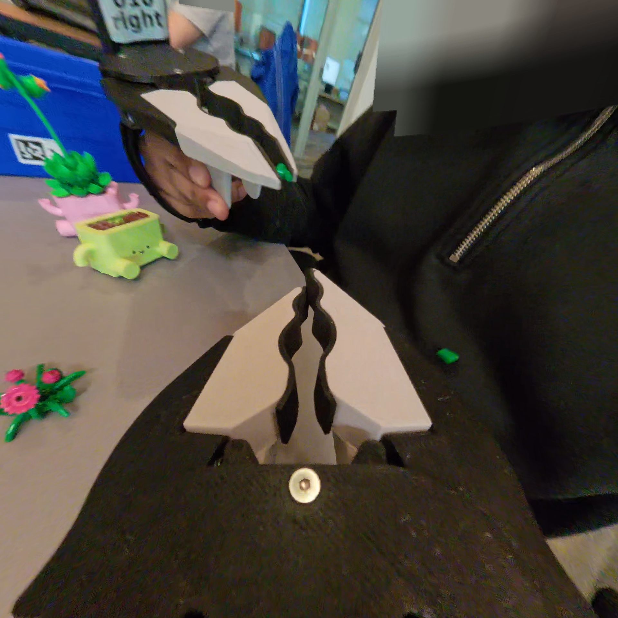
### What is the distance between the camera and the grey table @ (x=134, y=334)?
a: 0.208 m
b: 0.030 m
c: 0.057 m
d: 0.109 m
a

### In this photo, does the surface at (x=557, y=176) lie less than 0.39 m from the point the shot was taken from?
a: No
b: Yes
b

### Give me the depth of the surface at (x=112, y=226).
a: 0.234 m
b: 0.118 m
a

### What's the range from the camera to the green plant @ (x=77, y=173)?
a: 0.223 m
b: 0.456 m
a

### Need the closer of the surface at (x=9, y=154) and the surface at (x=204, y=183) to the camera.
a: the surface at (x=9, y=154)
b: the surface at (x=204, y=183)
b

